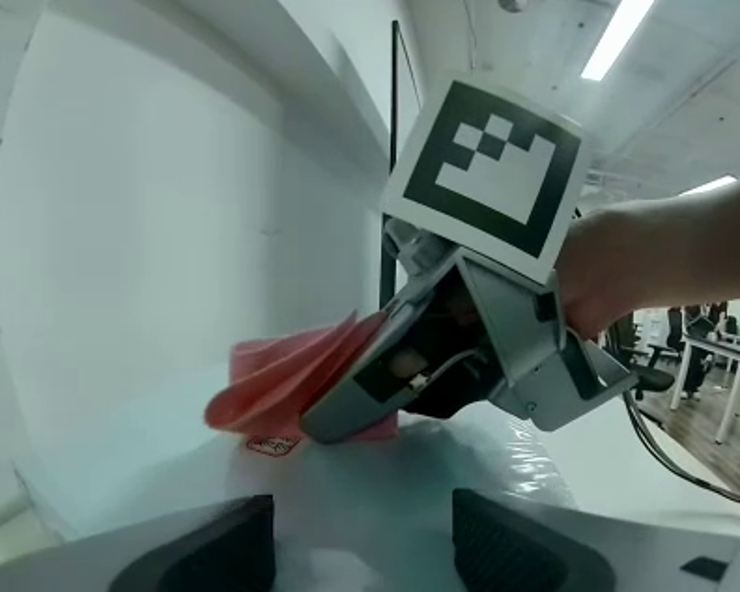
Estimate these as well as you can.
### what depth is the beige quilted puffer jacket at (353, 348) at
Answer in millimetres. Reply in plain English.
I can't spot any beige quilted puffer jacket.

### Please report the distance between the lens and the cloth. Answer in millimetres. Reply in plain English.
It's about 140 mm away.

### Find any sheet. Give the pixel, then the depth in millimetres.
(376, 469), 107 mm

